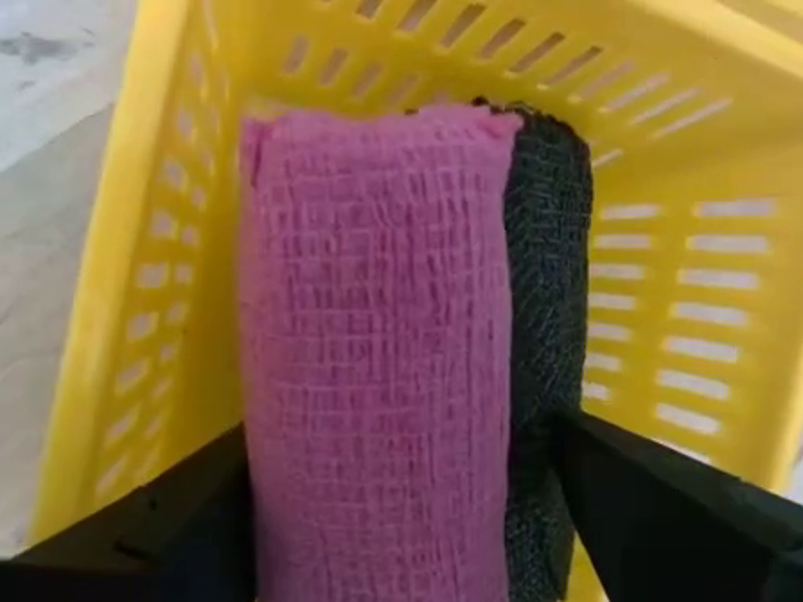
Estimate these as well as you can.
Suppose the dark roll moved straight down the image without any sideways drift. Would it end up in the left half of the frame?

no

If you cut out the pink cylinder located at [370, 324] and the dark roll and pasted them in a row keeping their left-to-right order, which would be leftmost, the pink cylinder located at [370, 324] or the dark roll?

the pink cylinder

